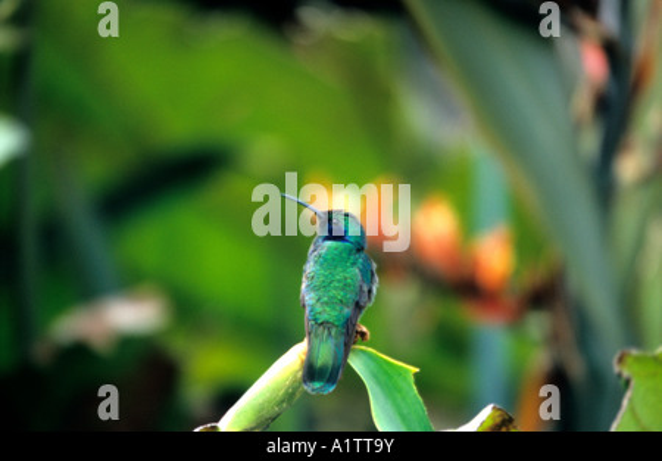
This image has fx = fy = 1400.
**What's the actual width across the hummingbird @ x=334, y=295 (centimeters)?**
3.0 centimeters

**Guess how far the hummingbird @ x=334, y=295 is from the lens. Give it in centimeters.**
58.9 centimeters

